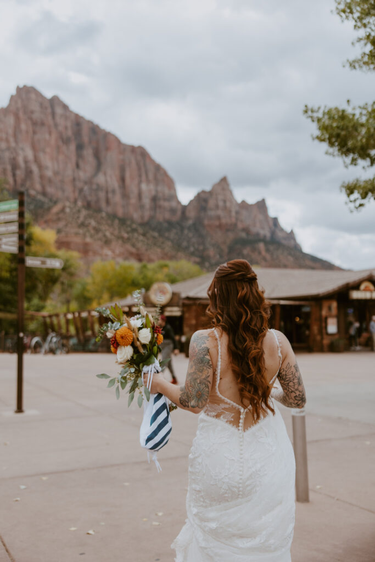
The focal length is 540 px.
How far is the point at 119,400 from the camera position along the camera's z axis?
36.9 ft

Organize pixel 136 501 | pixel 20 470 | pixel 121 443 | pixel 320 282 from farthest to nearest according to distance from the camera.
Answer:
pixel 320 282
pixel 121 443
pixel 20 470
pixel 136 501

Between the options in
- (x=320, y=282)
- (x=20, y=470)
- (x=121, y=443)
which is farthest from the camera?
(x=320, y=282)

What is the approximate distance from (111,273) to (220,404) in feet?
247

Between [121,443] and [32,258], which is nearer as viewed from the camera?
[121,443]

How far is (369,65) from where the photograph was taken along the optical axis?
916cm

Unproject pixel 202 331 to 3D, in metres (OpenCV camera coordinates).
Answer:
(0.07, 0.24, 2.56)

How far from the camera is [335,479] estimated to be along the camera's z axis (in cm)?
530

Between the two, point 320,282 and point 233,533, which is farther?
point 320,282

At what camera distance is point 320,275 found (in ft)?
122

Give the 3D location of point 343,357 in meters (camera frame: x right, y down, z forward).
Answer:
(6.83, 3.34, 23.44)

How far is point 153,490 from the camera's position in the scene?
16.5 ft

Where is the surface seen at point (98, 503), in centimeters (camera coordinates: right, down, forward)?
(-78, 194, 468)

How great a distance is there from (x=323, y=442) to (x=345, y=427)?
1.04 metres

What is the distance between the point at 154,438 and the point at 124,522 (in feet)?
6.37

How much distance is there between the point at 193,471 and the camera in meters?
2.63

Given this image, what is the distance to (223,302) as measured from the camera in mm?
2549

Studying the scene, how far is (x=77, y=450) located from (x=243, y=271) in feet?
15.9

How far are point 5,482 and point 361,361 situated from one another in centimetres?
1768

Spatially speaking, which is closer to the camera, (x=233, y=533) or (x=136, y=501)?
(x=233, y=533)

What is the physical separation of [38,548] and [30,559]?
19 cm

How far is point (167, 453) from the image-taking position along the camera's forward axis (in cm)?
643

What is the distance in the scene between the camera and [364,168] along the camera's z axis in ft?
33.3
